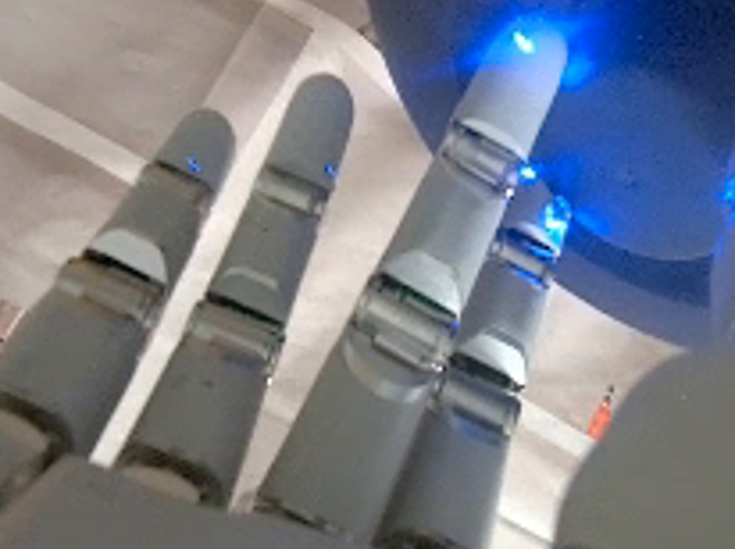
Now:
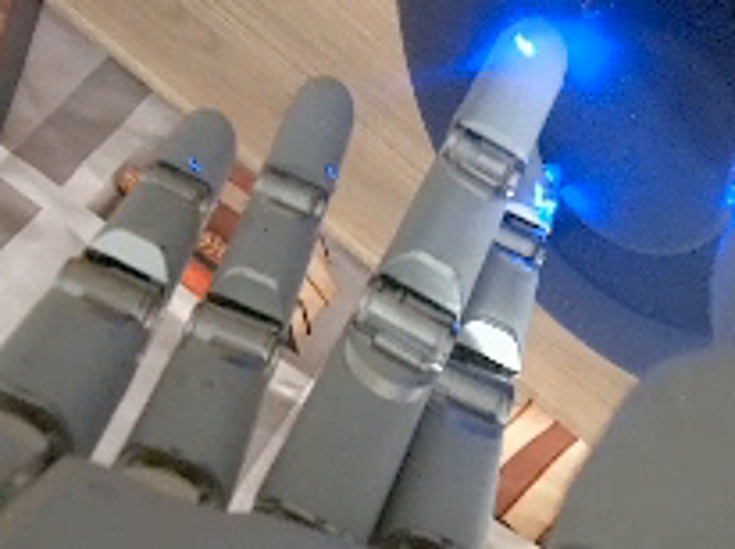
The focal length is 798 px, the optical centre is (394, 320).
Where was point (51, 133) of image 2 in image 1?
out of view
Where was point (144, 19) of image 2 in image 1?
out of view
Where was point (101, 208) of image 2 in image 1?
out of view
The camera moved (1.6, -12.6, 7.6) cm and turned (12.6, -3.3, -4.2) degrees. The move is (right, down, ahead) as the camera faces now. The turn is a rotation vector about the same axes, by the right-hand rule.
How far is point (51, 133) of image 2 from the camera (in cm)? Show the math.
Same point in image 1: out of view, so can't triangulate
Depth by eye ≈ 50.2 cm
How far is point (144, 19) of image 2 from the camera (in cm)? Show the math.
Same point in image 1: out of view, so can't triangulate
Depth by eye ≈ 45.1 cm
